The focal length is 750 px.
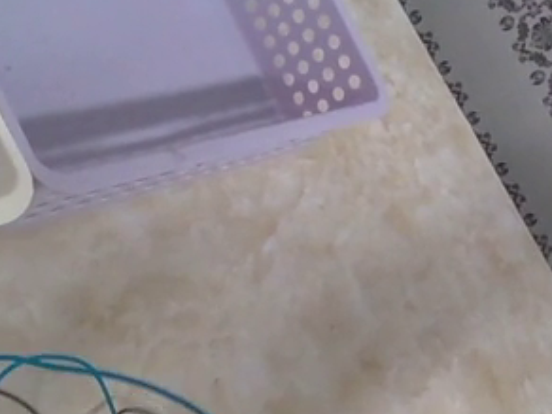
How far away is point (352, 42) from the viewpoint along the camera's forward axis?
488 mm

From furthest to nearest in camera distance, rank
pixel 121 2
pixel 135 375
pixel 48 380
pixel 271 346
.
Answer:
pixel 121 2 > pixel 271 346 > pixel 135 375 > pixel 48 380

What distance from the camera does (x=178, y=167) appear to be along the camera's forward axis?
354 millimetres

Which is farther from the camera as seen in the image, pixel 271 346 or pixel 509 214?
pixel 509 214

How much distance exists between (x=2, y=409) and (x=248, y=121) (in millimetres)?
256

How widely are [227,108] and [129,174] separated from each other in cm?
18.2

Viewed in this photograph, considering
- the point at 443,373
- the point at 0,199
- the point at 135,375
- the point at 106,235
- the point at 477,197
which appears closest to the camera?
the point at 0,199

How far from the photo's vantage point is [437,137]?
653 mm

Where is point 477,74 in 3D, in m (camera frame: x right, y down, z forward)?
(0.201, -0.130, 0.757)

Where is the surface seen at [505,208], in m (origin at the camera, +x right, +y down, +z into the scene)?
(0.208, 0.002, 0.675)

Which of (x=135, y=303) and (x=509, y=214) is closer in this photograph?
(x=135, y=303)

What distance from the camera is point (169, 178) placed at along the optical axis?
0.42 meters

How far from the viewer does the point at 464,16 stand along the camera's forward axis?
2.459 feet

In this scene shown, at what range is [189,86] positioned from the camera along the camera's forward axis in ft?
1.62

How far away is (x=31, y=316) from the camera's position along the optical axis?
365 mm

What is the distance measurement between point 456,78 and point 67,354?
0.54 metres

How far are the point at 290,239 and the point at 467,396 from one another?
183mm

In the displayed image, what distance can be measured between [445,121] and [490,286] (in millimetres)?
155

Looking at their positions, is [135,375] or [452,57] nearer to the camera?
[135,375]

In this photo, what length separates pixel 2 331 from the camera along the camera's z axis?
353mm

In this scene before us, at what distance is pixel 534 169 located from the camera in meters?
0.75

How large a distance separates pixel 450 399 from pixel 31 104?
343 mm

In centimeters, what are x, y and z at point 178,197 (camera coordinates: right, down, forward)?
(-5.8, -0.5, 45.3)
